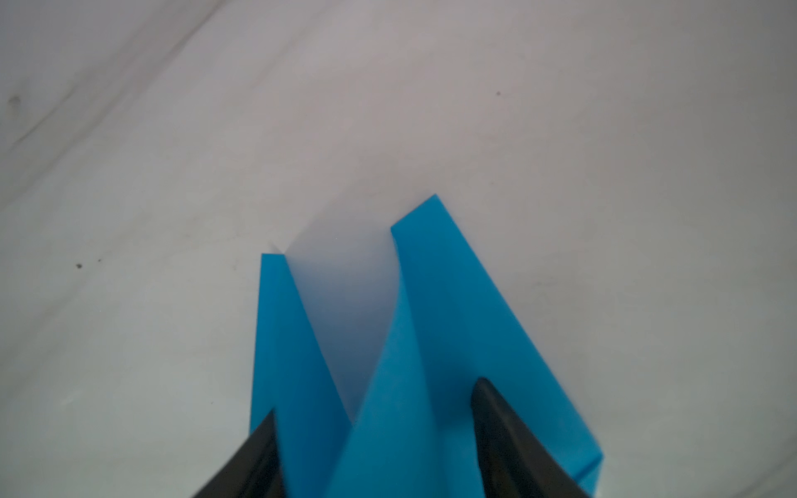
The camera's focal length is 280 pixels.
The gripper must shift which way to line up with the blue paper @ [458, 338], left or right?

Right.

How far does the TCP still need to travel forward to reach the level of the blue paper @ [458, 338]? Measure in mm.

About 10 mm.

